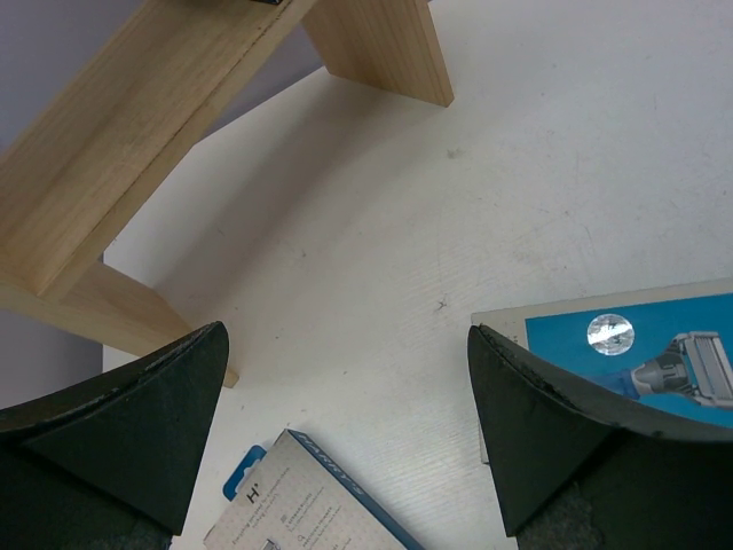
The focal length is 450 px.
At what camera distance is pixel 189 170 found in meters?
0.639

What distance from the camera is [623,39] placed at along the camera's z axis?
45.0cm

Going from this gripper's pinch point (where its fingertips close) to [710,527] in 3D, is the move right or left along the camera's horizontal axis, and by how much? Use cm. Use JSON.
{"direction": "right", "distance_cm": 4.4}

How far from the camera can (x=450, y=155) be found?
1.547ft

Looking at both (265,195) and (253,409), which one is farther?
(265,195)

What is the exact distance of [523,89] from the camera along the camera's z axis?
471 mm

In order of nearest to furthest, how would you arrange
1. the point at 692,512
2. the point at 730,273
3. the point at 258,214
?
the point at 692,512 → the point at 730,273 → the point at 258,214

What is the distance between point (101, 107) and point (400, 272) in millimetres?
289

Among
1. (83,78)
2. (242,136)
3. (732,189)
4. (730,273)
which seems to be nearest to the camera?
(730,273)

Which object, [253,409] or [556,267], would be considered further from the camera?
[253,409]

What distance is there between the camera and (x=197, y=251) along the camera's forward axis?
56.0cm

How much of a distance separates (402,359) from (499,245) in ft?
0.442

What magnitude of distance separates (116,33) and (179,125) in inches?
7.64

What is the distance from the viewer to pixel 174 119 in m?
0.305

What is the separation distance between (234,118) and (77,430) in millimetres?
650

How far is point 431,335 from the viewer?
39.7 cm

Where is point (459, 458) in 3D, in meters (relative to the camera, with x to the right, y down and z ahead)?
(0.074, 0.137, 0.345)

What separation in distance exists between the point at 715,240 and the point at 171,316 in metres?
0.507

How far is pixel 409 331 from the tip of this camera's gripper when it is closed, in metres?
0.263

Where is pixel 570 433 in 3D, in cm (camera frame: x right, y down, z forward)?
(3.5, 2.6, 7.6)

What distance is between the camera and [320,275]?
47.1cm

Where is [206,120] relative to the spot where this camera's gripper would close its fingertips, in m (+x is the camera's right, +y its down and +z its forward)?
(-0.103, -0.126, 0.157)

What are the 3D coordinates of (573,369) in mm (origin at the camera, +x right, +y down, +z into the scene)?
(144, 62, 309)

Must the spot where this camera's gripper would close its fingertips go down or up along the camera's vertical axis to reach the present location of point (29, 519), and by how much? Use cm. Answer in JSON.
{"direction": "down", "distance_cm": 1.7}

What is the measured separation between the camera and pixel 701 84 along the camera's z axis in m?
0.398

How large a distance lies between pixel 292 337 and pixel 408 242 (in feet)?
0.490

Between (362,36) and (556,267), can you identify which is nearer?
(556,267)
